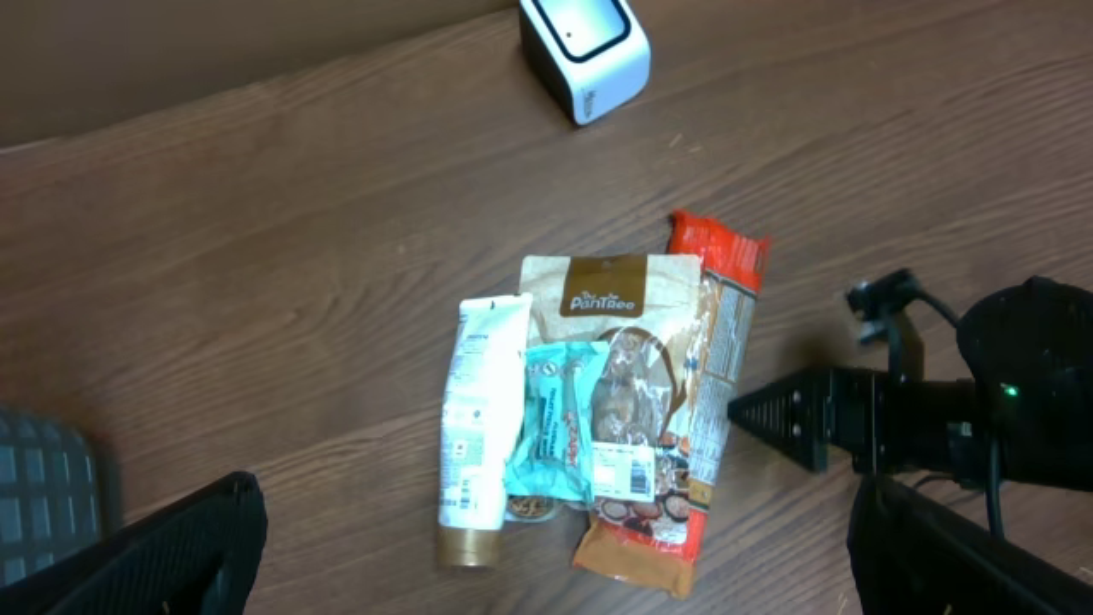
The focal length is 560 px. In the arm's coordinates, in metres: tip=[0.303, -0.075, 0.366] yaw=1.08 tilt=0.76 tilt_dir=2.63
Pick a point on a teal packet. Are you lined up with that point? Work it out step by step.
Teal packet: at (549, 470)
Spot straight below the gripper: (538, 489)
Error right in the picture ≈ 0.008 m
Error up in the picture ≈ 0.015 m
Picture right, in the arm's axes = (cos(yaw), sin(yaw)) = (cos(1.08), sin(1.08)) = (0.471, 0.882)
Picture up, in the arm's axes = (-sin(yaw), cos(yaw)) = (-0.882, 0.471)
Move = error right × picture right + error up × picture up = 0.008 × (0.471, 0.882) + 0.015 × (-0.882, 0.471) = (-0.009, 0.014) m
Goal = tip + move = (0.303, -0.075) + (-0.009, 0.014) = (0.294, -0.061) m
Length of the move = √((-0.009)² + 0.014²) = 0.017 m
Lined up (within 0.02 m)? 0.017 < 0.02, so yes
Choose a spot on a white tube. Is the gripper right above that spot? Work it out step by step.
White tube: at (484, 392)
Spot straight below the gripper: (538, 489)
Error right in the picture ≈ -0.045 m
Error up in the picture ≈ 0.076 m
Picture right, in the arm's axes = (cos(yaw), sin(yaw)) = (cos(1.08), sin(1.08)) = (0.471, 0.882)
Picture up, in the arm's axes = (-sin(yaw), cos(yaw)) = (-0.882, 0.471)
Move = error right × picture right + error up × picture up = -0.045 × (0.471, 0.882) + 0.076 × (-0.882, 0.471) = (-0.088, -0.004) m
Goal = tip + move = (0.303, -0.075) + (-0.088, -0.004) = (0.215, -0.079) m
Length of the move = √((-0.088)² + (-0.004)²) = 0.088 m
Lined up (within 0.02 m)? 0.088 ≥ 0.02, so no
